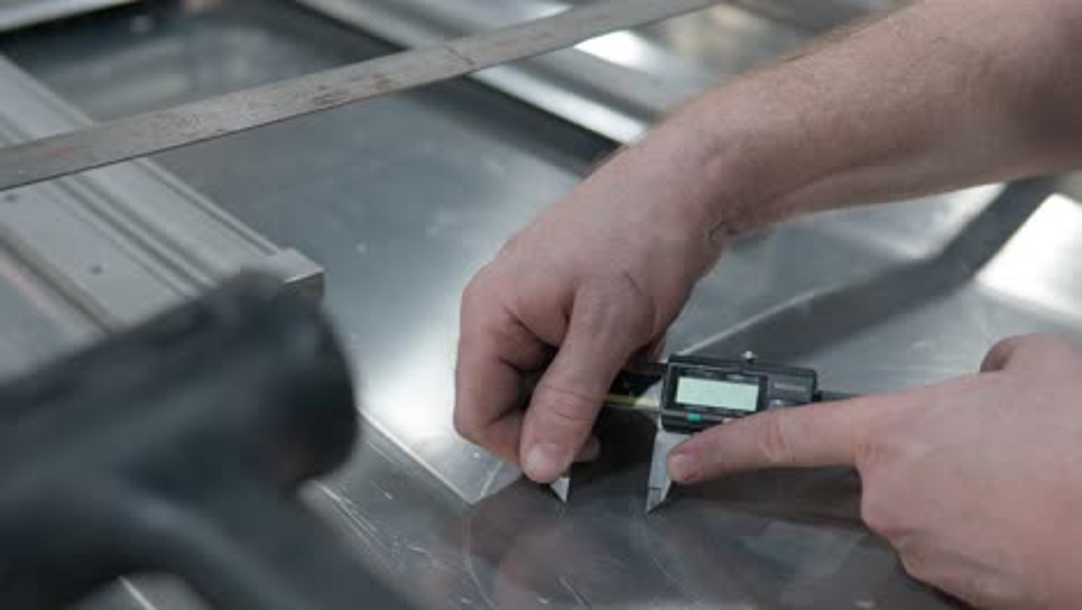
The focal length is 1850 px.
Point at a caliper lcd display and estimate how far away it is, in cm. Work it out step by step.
Pixel: (717, 393)
Edges: (678, 389), (757, 398)
Size in the image = √((757 − 678)² + (398 − 389)²) = 80 px
Physical size ≈ 3.3 cm
Distance = focal length × physical size / size in the image = 1850 × 3.3 / 80 = 76.3 cm
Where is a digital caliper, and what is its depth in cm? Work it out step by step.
Pixel: (701, 403)
Edges: (551, 486), (812, 370)
Size in the image = √((812 − 551)² + (486 − 370)²) = 286 px
Physical size ≈ 12.0 cm
Distance = focal length × physical size / size in the image = 1850 × 12.0 / 286 = 77.6 cm
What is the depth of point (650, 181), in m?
0.820
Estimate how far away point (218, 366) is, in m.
0.484
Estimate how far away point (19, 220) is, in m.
0.863
